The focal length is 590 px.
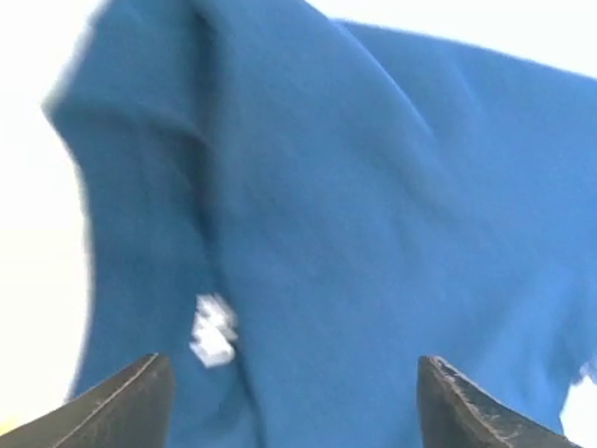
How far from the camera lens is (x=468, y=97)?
0.22m

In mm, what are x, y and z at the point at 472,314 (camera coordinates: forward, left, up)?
(253, -76, -40)

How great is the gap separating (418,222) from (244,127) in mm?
79

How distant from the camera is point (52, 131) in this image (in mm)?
172

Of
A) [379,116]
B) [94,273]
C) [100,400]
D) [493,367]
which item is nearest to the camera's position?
[100,400]

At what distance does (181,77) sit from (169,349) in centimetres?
9.1

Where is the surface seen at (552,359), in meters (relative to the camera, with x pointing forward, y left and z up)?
(0.281, -0.126, -0.067)

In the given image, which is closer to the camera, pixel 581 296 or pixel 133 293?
pixel 133 293

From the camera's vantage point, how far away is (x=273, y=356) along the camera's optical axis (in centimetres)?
22.1

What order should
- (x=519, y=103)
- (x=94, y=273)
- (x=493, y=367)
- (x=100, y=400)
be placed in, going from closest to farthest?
1. (x=100, y=400)
2. (x=94, y=273)
3. (x=519, y=103)
4. (x=493, y=367)

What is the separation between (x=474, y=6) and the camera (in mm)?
212

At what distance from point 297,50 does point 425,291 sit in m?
0.11

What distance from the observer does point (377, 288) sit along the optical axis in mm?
230

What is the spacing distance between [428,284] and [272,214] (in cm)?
7.7

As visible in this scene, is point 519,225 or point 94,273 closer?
point 94,273

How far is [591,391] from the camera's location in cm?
30.1

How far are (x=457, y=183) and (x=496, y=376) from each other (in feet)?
0.33

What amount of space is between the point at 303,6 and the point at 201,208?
0.07m

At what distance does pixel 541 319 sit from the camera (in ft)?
0.89

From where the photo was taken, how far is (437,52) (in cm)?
21.1

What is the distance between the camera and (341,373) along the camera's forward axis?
0.770 ft

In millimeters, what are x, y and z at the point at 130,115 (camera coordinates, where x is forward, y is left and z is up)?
(177, 49, 31)

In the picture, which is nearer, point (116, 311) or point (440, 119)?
point (116, 311)
